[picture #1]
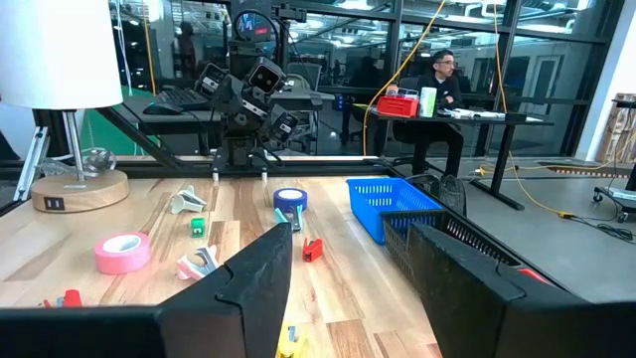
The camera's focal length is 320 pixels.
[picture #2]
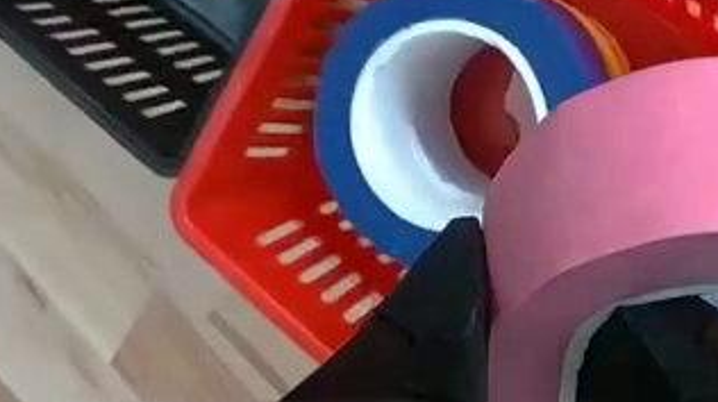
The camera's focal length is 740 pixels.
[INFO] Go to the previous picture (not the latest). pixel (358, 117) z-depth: 3.40 m
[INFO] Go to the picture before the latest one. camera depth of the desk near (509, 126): 2.96 m
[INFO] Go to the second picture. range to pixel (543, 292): 0.08 m
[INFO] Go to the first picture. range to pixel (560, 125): 4.55 m
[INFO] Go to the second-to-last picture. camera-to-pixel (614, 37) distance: 4.04 m
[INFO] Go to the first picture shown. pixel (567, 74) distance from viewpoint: 4.23 m
